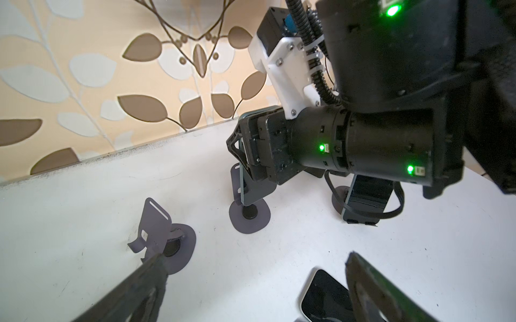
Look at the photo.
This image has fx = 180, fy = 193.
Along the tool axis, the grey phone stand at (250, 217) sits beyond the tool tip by 8.5 inches.
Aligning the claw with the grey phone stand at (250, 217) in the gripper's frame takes 0.5 inches to the left and 6.8 inches down.
